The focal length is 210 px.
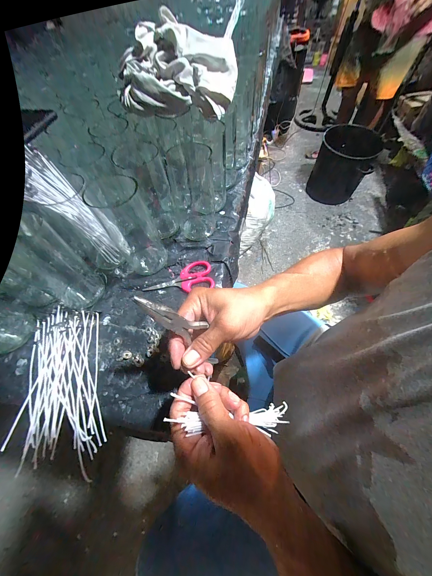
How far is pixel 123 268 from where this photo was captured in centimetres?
37.3

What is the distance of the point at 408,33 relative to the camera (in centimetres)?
96.8

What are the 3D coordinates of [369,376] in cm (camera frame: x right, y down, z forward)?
(15.5, 9.0, 20.3)

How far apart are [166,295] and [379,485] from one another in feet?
1.035

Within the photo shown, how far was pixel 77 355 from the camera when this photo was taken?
0.286m

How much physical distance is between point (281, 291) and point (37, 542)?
123.2cm

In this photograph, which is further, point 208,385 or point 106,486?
point 106,486

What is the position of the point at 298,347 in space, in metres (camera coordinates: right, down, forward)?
(0.197, 0.143, 0.482)

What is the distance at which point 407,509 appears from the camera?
14.3cm

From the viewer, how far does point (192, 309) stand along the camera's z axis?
0.231 meters

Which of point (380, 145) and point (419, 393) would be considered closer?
point (419, 393)

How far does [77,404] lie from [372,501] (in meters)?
0.323

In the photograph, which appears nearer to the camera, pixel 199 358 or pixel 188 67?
pixel 199 358

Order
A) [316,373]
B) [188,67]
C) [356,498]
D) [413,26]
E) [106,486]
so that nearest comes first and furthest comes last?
[356,498]
[316,373]
[188,67]
[106,486]
[413,26]

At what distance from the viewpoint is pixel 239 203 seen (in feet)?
1.460

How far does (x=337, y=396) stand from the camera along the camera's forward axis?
233 mm

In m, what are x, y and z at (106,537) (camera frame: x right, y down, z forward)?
(-0.397, 0.908, 0.732)

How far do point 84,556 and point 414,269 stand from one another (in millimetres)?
1246

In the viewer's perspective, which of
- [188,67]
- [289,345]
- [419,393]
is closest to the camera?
[419,393]

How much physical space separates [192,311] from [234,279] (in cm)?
15.5

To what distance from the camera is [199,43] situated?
355 mm

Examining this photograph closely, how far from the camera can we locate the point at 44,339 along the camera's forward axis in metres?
0.302

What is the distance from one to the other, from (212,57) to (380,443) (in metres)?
0.576
